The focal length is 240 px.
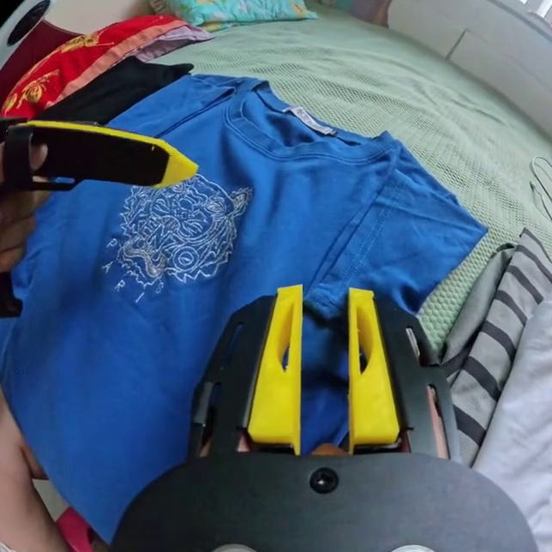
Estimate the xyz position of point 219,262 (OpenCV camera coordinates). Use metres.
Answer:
(-0.040, -0.010, 0.172)

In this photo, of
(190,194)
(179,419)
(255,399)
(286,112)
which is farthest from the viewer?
(286,112)

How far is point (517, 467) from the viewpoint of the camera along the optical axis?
0.200ft

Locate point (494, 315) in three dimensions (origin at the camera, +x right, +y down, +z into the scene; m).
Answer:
(0.150, 0.025, 0.119)

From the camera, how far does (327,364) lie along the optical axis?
13.7 cm

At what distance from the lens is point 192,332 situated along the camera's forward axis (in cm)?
15.3

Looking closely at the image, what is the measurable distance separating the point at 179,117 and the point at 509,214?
420 millimetres

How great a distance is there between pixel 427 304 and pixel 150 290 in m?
0.207

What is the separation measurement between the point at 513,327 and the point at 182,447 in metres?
0.242

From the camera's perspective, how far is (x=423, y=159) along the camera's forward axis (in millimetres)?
229

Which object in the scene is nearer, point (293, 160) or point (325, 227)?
point (325, 227)

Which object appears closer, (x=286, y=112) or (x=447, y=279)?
(x=447, y=279)

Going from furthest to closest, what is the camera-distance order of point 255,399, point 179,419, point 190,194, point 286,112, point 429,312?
point 286,112 > point 190,194 > point 429,312 > point 179,419 > point 255,399

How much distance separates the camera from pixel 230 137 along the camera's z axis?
0.727 feet

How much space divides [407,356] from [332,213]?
0.434 ft

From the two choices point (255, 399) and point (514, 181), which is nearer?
point (255, 399)

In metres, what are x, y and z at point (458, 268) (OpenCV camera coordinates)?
(0.158, -0.010, 0.170)

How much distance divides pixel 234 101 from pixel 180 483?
32.6 cm

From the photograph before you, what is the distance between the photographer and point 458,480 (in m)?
0.030

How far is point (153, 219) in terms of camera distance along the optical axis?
186 mm

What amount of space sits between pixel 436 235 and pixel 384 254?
0.055 m

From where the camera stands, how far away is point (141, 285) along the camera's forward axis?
166mm

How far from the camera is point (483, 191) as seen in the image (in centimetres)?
21.9
